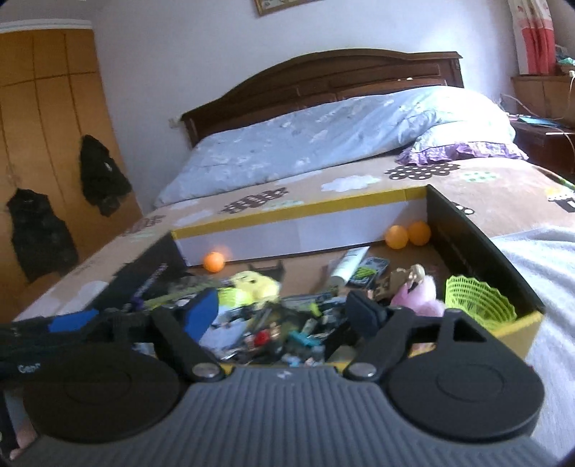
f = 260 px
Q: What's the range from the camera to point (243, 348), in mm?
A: 222 mm
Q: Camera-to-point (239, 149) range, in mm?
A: 1484 mm
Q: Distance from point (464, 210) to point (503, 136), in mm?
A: 698 mm
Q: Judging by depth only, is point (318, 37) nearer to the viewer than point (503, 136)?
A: no
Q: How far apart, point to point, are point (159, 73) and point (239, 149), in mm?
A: 1273 mm
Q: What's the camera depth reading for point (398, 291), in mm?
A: 177 mm
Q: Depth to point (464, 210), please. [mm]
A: 476 mm
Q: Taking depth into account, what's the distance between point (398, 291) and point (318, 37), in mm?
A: 1918 mm
